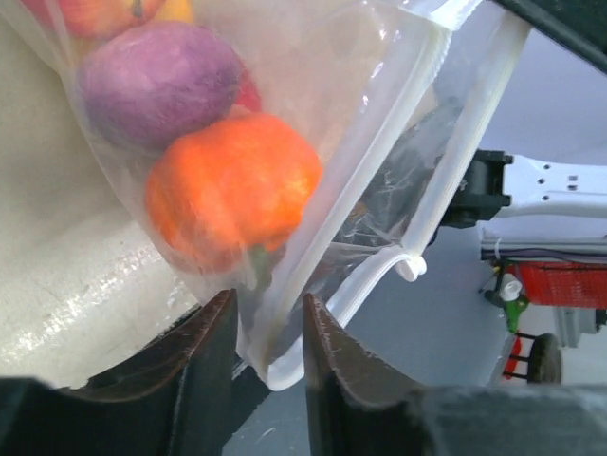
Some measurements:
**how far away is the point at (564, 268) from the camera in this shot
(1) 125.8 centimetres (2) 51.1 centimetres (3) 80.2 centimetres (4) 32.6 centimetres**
(3)

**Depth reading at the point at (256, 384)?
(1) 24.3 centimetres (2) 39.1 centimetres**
(2)

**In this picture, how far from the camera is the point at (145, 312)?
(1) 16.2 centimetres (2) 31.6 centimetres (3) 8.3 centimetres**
(2)

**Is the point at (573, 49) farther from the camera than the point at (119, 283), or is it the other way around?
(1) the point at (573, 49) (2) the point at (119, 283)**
(2)

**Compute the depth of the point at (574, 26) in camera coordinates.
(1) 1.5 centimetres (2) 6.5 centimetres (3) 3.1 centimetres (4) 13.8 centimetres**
(4)

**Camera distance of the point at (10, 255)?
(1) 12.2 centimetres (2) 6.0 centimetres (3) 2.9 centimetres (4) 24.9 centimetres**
(4)

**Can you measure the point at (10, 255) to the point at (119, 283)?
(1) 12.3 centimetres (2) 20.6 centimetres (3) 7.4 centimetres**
(3)

